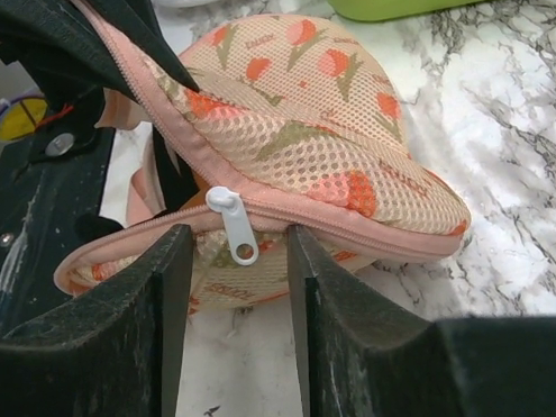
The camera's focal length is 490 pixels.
lateral move to align with the bag at (286, 133)	right 15 mm
TCP to the bag at (286, 133) along tool axis	22 mm
